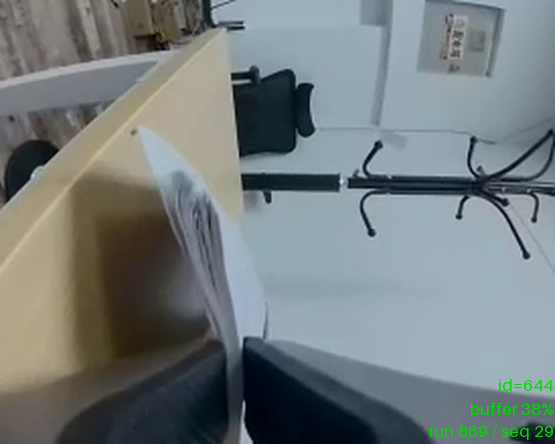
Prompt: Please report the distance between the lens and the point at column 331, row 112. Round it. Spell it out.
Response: six feet

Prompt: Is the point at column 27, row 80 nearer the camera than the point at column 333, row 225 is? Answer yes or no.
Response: yes

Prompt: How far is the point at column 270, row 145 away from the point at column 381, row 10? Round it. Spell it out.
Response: four feet

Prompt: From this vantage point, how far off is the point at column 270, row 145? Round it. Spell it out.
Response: six feet

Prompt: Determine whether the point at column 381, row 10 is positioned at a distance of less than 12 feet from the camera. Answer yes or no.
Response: yes

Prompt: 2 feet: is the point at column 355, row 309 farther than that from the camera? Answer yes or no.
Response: yes

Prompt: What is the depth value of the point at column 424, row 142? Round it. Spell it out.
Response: six feet

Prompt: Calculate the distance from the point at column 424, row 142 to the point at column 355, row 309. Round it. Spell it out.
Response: four feet

